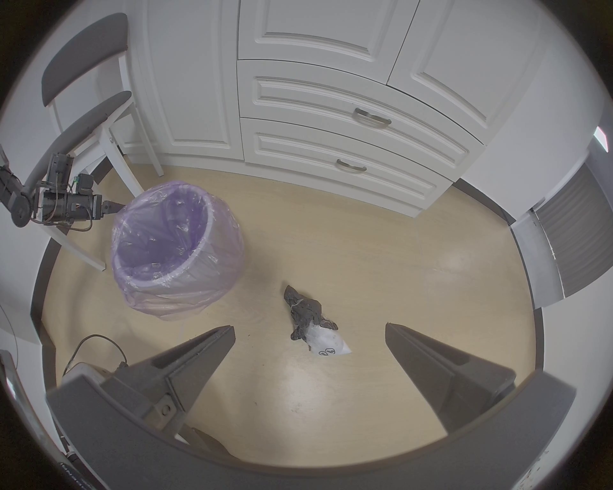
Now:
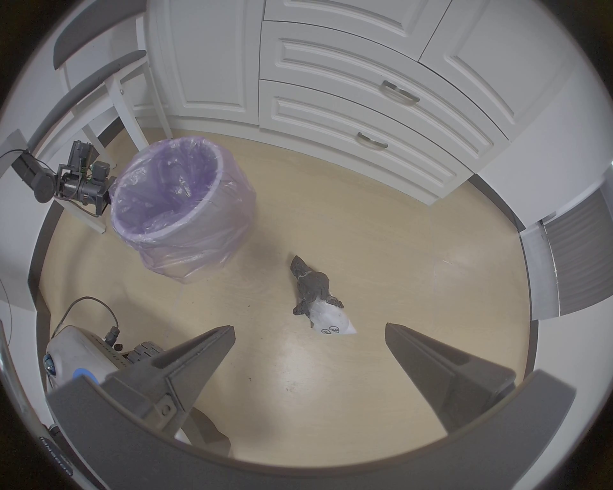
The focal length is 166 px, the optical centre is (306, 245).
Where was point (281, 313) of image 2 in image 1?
[280, 339]
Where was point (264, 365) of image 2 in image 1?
[268, 389]
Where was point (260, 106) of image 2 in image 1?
[243, 142]
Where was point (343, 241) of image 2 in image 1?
[332, 265]
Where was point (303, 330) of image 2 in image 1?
[302, 354]
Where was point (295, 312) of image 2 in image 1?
[293, 337]
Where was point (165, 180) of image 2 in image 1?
[158, 226]
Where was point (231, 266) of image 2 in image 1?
[229, 299]
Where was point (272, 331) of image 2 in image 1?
[273, 357]
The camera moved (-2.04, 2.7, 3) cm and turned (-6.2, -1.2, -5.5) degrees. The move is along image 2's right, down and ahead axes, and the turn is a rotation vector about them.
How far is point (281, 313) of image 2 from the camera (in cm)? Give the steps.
In image 1: (280, 339)
Lens distortion: too large to triangulate
Estimated depth ≈ 40.4 cm
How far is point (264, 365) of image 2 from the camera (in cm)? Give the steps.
In image 1: (268, 389)
Lens distortion: too large to triangulate
Estimated depth ≈ 34.8 cm
